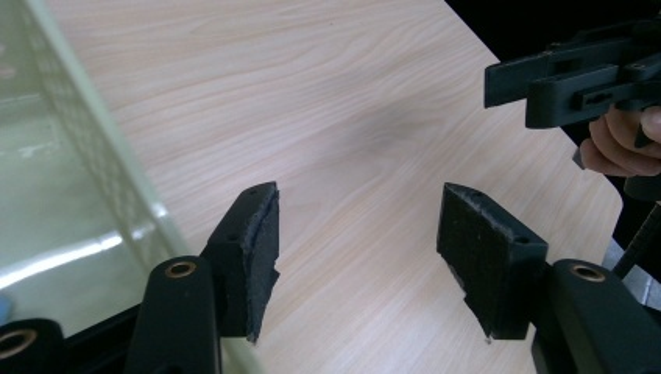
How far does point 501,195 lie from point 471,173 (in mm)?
41

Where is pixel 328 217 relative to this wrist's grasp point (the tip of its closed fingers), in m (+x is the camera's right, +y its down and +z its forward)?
(-0.012, 0.016, 0.146)

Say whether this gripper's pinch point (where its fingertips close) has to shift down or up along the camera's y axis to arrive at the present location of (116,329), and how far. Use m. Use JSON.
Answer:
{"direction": "down", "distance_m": 0.018}

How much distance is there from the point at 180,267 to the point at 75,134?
0.556ft

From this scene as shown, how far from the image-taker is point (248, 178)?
0.25 meters

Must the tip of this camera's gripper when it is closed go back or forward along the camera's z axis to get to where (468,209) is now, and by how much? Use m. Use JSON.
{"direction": "back", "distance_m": 0.029}

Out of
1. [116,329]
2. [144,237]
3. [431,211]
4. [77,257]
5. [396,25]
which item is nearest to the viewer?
[116,329]

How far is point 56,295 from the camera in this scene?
0.17 m

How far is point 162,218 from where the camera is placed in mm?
131

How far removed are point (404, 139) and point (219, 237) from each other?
0.29 metres

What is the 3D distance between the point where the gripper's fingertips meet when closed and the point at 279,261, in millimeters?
131

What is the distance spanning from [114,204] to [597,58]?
0.29 metres

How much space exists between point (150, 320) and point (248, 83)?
0.26 meters

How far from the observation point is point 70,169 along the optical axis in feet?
0.65

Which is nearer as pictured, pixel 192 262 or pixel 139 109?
pixel 192 262

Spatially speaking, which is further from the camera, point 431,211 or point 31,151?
point 431,211

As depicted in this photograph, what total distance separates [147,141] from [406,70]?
28.6cm

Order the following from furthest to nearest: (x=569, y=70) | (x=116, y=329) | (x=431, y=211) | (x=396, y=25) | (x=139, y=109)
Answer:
(x=396, y=25), (x=431, y=211), (x=139, y=109), (x=569, y=70), (x=116, y=329)

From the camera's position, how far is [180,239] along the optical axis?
13.1 centimetres

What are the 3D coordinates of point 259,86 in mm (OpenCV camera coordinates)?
(-61, -87, 290)

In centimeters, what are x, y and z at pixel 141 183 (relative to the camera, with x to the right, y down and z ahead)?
(-7.5, -0.2, 13.4)

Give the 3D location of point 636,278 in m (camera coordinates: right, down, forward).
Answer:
(1.236, 0.367, 1.356)

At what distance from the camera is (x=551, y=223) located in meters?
0.37

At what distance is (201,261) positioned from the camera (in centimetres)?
6.9

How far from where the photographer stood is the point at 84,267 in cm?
18.2

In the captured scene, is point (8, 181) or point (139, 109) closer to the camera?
point (8, 181)

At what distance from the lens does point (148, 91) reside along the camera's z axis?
246 millimetres
